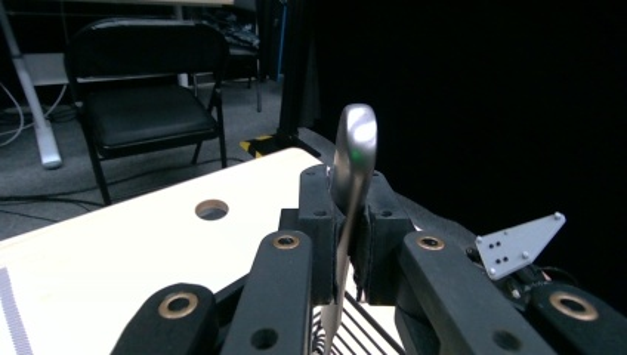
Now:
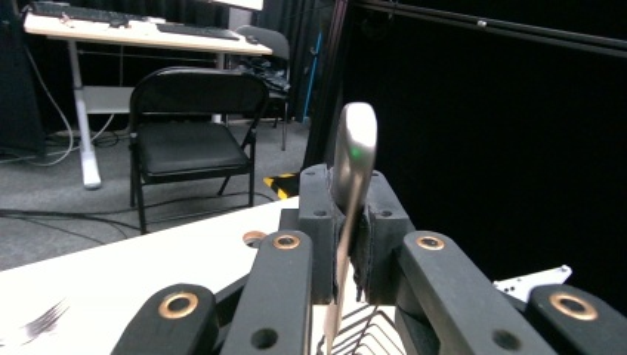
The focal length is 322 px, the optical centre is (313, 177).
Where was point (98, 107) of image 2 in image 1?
[46, 77]
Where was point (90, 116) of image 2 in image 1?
[38, 88]
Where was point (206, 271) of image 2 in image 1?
[153, 252]
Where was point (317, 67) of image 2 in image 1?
[287, 17]
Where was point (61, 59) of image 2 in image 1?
out of view
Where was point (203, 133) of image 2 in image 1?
[163, 98]
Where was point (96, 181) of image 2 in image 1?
[56, 159]
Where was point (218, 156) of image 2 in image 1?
[181, 121]
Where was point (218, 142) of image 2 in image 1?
[181, 106]
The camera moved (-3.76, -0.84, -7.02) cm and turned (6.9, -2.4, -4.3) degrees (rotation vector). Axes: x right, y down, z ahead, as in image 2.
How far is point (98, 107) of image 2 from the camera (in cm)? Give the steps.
Same point in image 1: (46, 77)
Lens distortion: small
Without the rotation = (46, 77) rotated by (-6.9, 2.4, 4.3) degrees = (82, 103)
Shift in x = 82 - 98 = -16 px
Pixels from centre = 82 - 313 = -231 px
Depth = (focal length * move right - pixels from centre * move ahead) / shift = (322 * (-3.76) - (-231) * (-7.02)) / (-16) = (-1210.72 - 1621.62) / (-16) = -2832.34 / (-16) = 177.0 cm
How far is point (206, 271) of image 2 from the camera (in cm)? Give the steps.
Same point in image 1: (153, 252)
Lens distortion: small
Without the rotation = (153, 252) rotated by (-6.9, 2.4, 4.3) degrees = (158, 280)
Shift in x = 158 - 206 = -48 px
Pixels from centre = 158 - 313 = -155 px
Depth = (focal length * move right - pixels from centre * move ahead) / shift = (322 * (-3.76) - (-155) * (-7.02)) / (-48) = (-1210.72 - 1088.1) / (-48) = -2298.82 / (-48) = 47.9 cm
